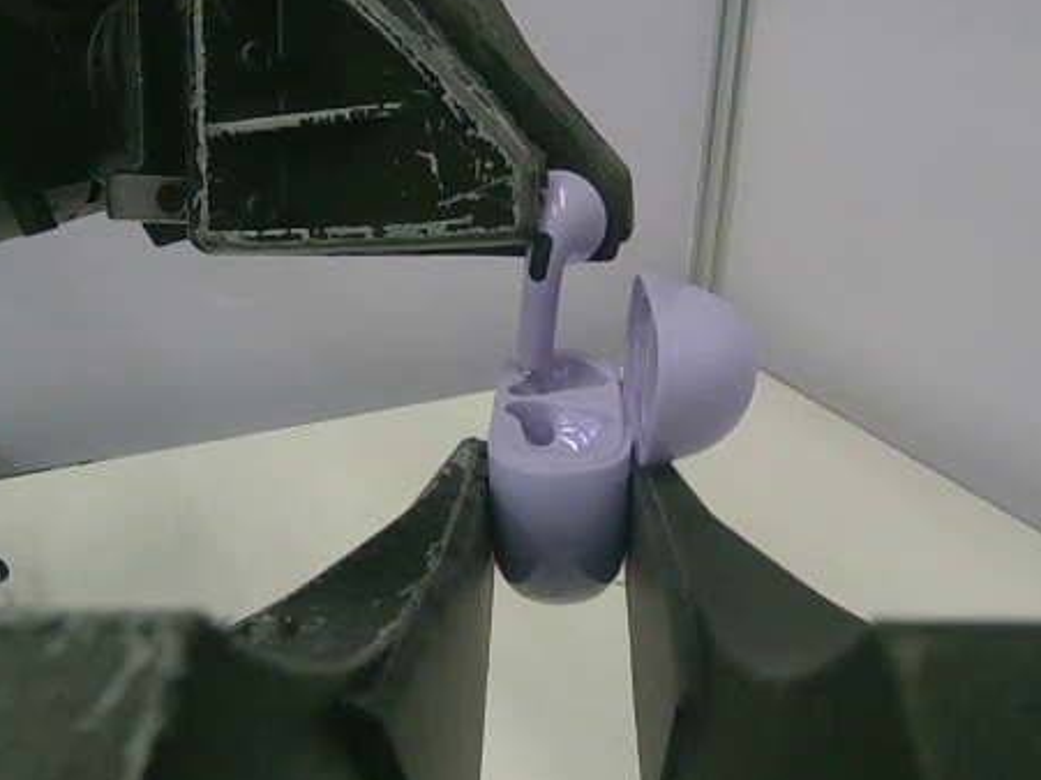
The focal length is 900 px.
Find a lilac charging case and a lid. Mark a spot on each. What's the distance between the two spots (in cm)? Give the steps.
Lilac charging case: at (575, 418), depth ≈ 12.7 cm
Lid: at (693, 354), depth ≈ 12.1 cm
Offset across the image ≈ 1.8 cm
Depth offset = 12.7 - 12.1 = 0.6 cm
Total distance = √(offset across the image² + depth offset²) = √(1.8² + 0.6²) = 1.9 cm
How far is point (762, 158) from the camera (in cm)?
91.8
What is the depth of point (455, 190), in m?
0.149
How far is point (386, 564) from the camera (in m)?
0.093
